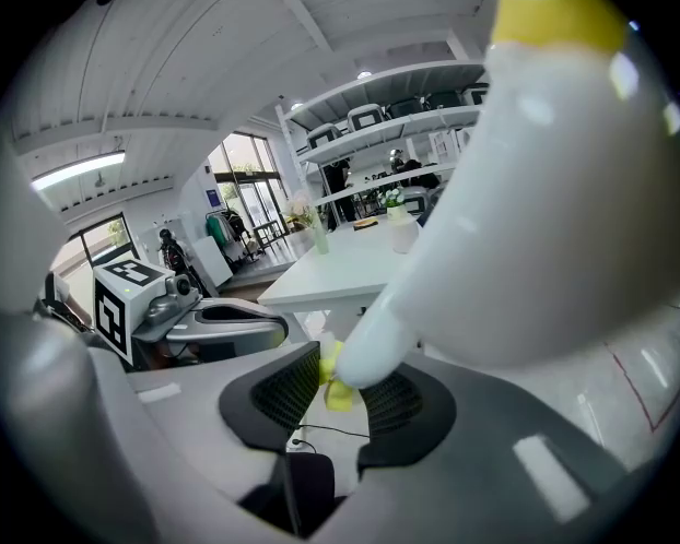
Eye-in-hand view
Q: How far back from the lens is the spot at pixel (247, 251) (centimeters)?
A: 388.4 centimeters
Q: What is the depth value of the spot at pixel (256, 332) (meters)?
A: 0.131 meters
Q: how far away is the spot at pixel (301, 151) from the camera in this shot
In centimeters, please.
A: 575.3 centimeters
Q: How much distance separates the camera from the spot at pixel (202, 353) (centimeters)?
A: 11.1 centimeters
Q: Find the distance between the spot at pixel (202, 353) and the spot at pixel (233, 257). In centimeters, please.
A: 426.3 centimeters
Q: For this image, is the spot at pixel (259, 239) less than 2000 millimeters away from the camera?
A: no
